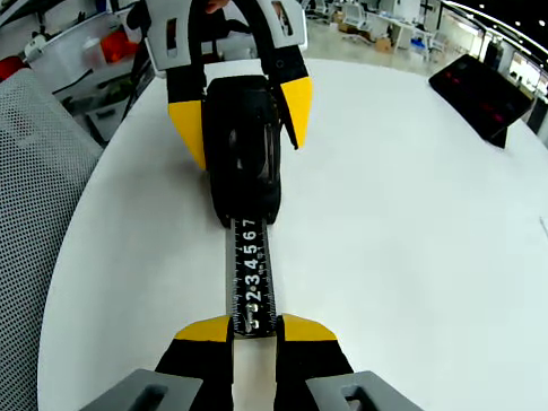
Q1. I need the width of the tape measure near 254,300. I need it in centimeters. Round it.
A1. 2 cm

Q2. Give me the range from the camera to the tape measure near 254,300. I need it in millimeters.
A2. 121 mm

